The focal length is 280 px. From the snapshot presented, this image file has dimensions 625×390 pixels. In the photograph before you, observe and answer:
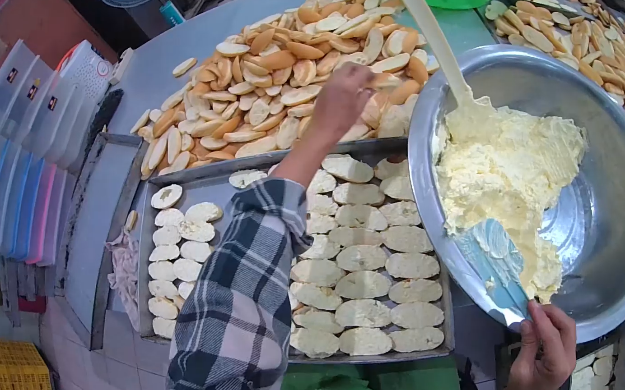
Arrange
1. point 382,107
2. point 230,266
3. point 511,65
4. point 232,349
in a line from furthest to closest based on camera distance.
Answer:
point 382,107 → point 511,65 → point 230,266 → point 232,349

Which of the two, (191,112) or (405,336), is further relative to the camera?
(191,112)

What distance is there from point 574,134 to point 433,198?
38.6 cm

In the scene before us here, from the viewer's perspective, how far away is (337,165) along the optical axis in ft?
1.61

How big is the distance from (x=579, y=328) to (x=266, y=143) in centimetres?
60.1

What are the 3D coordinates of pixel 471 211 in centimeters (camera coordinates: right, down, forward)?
(26.4, 2.5, 41.0)

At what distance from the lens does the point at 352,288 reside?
423 millimetres

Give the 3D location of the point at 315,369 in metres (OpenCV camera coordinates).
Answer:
(-0.005, 0.326, 0.449)

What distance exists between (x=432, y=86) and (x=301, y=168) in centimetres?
22.8

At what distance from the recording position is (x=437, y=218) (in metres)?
0.30

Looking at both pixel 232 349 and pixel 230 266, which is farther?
pixel 230 266

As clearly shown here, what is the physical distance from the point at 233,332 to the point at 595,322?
41.7 centimetres

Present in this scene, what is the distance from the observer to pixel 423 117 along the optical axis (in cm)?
34.7

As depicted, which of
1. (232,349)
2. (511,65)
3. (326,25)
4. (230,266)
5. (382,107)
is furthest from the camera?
(326,25)

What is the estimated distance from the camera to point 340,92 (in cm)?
35.8

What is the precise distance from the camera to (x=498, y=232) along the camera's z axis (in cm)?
18.9

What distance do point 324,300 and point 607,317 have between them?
1.431 ft

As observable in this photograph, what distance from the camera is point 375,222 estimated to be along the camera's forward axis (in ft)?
1.45

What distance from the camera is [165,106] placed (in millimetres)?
705

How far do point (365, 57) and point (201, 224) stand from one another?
19.77 inches

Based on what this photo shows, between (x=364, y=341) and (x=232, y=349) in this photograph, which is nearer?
(x=232, y=349)

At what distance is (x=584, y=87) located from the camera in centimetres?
29.7

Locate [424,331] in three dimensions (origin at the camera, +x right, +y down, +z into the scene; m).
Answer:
(0.169, 0.212, 0.369)
